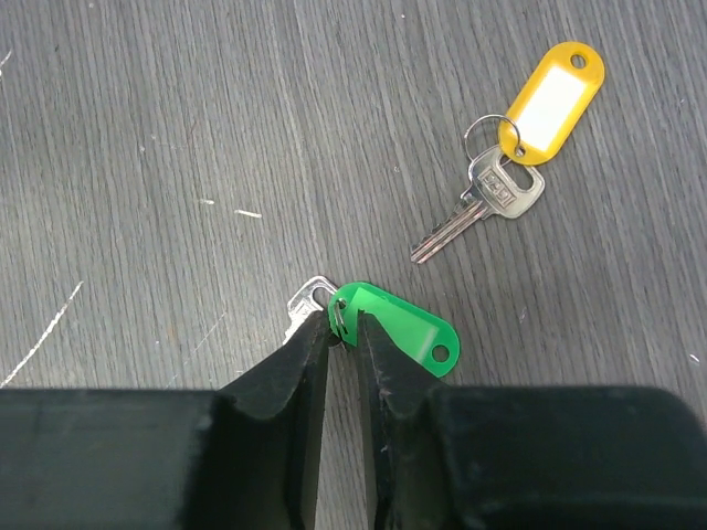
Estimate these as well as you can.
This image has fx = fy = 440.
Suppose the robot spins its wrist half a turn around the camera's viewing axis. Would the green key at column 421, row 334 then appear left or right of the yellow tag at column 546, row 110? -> Right
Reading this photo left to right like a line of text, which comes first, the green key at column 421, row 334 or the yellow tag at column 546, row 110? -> The green key
